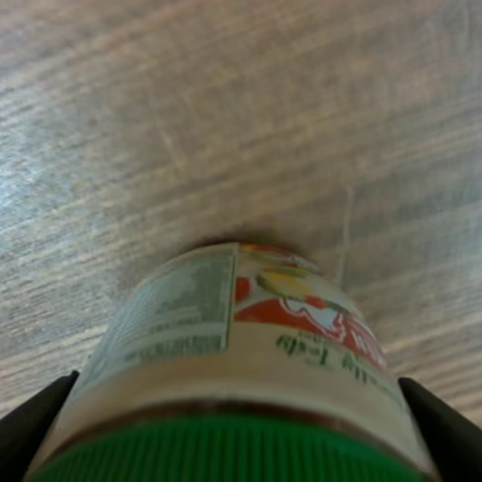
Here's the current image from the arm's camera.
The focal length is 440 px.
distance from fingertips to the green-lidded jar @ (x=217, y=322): 1.1 in.
